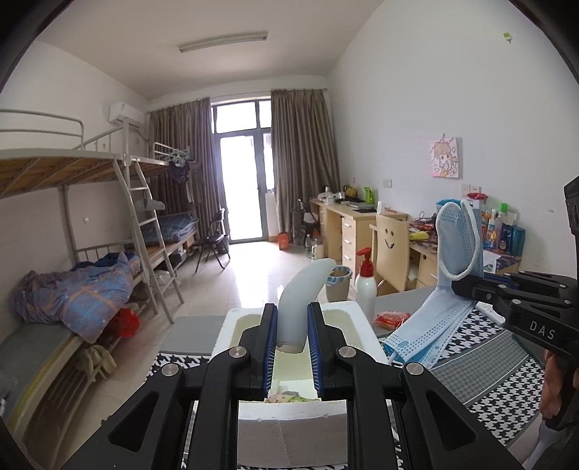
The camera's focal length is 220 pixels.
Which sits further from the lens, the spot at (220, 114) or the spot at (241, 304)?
The spot at (220, 114).

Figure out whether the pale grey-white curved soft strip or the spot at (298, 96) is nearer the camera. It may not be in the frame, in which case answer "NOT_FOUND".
The pale grey-white curved soft strip, it seems.

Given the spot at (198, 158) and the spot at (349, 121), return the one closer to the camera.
It's the spot at (349, 121).

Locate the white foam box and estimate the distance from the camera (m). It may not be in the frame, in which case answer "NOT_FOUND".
(290, 430), 0.14 meters

